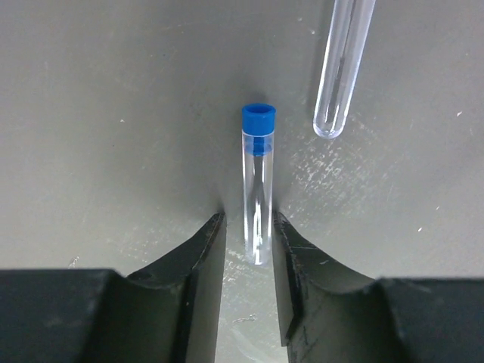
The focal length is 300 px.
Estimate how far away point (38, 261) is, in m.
0.164
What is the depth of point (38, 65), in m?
0.110
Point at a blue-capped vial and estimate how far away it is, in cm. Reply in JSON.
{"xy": [258, 115], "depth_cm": 11.2}
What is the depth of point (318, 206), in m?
0.146
